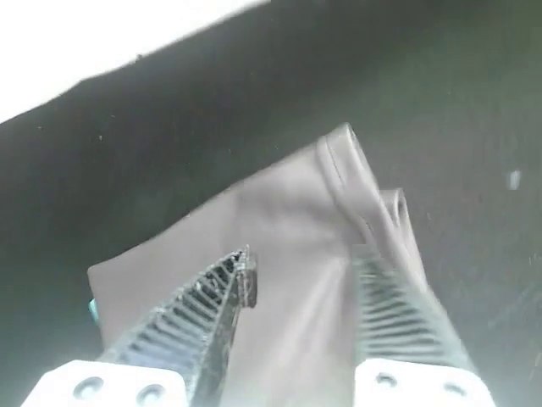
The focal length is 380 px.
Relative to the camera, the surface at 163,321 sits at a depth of 10 centimeters.
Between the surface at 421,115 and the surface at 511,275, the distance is 12 centimeters.
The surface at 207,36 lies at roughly 32 centimeters from the camera.
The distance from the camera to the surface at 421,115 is 27 centimeters.
